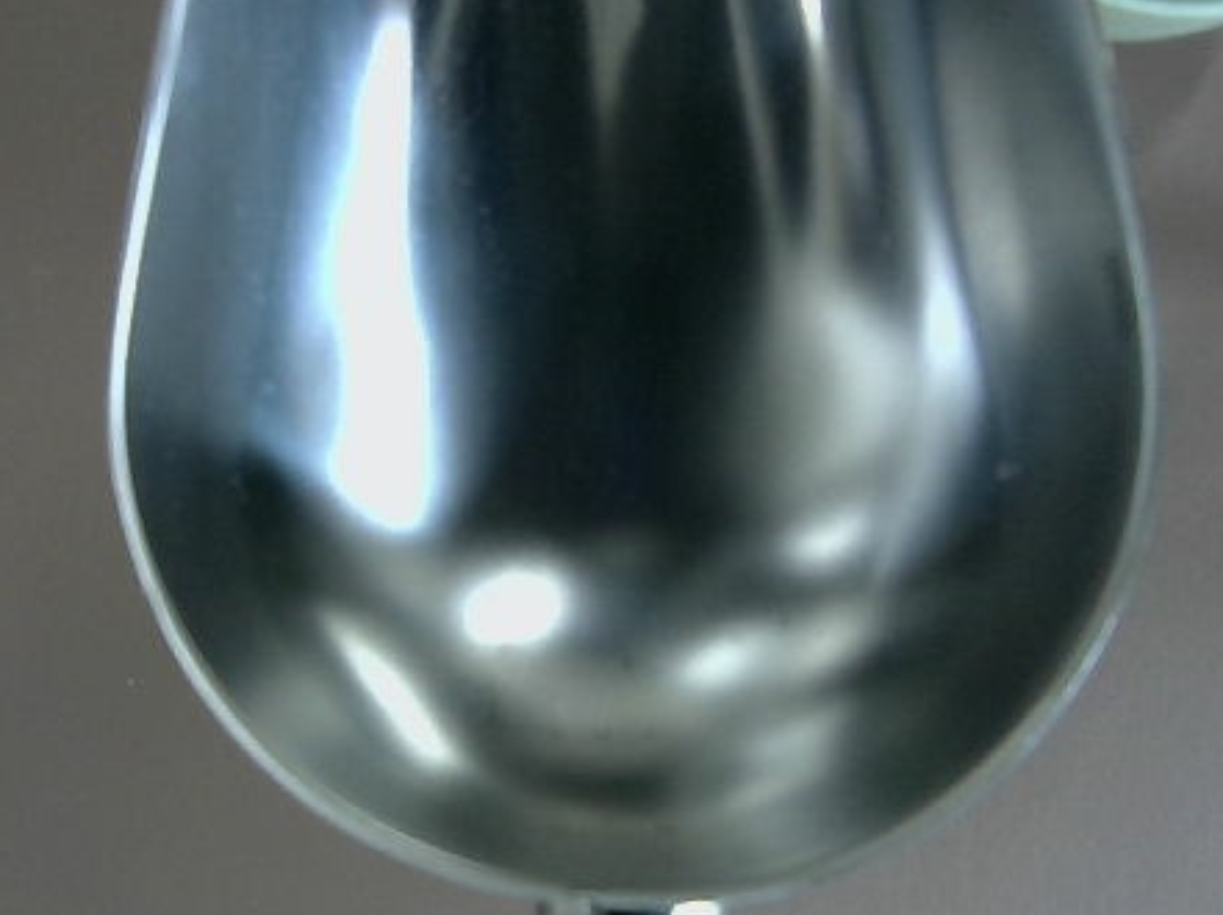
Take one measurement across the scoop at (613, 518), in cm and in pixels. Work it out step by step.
Actual size ≈ 12.9 cm
Endpoints: (126, 518), (1135, 518)
Apparent size = 1135 - 126 = 1009 px
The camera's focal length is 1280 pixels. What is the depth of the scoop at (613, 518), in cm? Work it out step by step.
Depth = focal length · actual size / apparent size = 1280 · 12.9 / 1009 = 16.4 cm
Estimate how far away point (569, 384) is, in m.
0.18
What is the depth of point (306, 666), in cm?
16.1
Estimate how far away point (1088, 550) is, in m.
0.15
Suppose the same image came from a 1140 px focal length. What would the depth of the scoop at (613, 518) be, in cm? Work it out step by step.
Depth = focal length · actual size / apparent size = 1140 · 12.9 / 1009 = 14.6 cm
